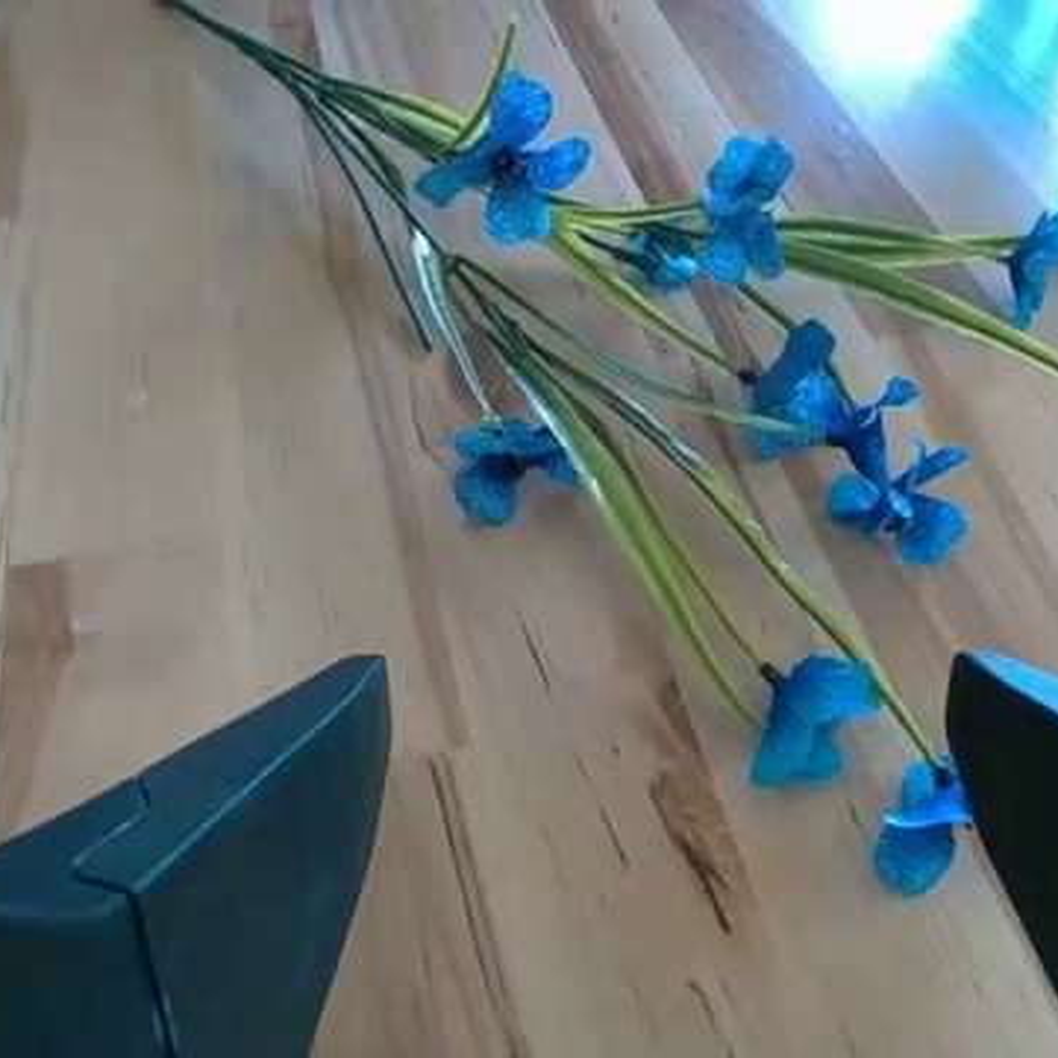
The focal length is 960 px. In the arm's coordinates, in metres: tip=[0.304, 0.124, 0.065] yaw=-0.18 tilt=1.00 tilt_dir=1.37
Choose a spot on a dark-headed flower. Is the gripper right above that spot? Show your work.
Dark-headed flower: pixel (504, 451)
Going straight down, the gripper lands at: (639, 897)
Offset right in the picture ≈ -0.029 m
Offset up in the picture ≈ 0.100 m
Picture right, in the arm's axes = (cos(yaw), sin(yaw)) = (cos(-0.18), sin(-0.18)) = (0.984, -0.179)
Picture up, in the arm's axes = (-sin(yaw), cos(yaw)) = (0.179, 0.984)
Move = offset right · picture right + offset up · picture up = -0.029 · (0.984, -0.179) + 0.100 · (0.179, 0.984) = (-0.011, 0.104) m
Target = tip + move = (0.304, 0.124) + (-0.011, 0.104) = (0.293, 0.228) m
Length of the move = √((-0.011)² + 0.104²) = 0.105 m
Lined up (within 0.02 m)? 0.105 ≥ 0.02, so no
